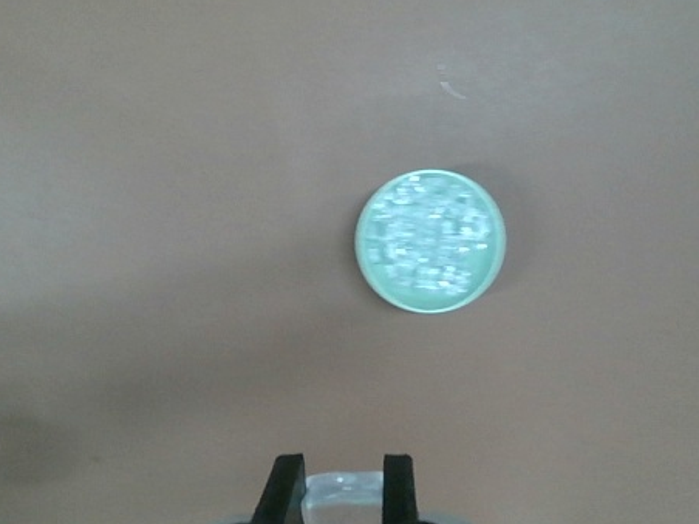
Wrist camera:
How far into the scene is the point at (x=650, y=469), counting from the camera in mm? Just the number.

630

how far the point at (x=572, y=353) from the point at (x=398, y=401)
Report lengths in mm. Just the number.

191

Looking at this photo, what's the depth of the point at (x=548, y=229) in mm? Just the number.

593

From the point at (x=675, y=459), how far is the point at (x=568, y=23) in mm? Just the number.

471

